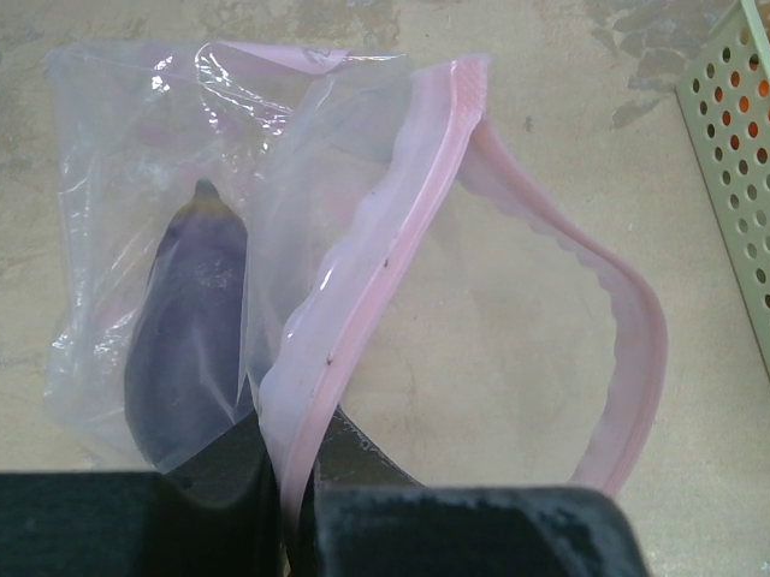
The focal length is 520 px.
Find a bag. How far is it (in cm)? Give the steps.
Position in the image: (442, 311)
Edge pixels: (70, 282), (650, 288)
Size in pixels = sqrt((650 - 70)**2 + (288 - 282)**2) = 580 px
Actual size ~ 37.5 cm
Depth = focal length * actual size / size in pixels = 520 * 37.5 / 580 = 33.6 cm
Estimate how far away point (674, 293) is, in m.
0.310
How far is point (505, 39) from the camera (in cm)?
34.7
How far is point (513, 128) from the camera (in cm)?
33.7
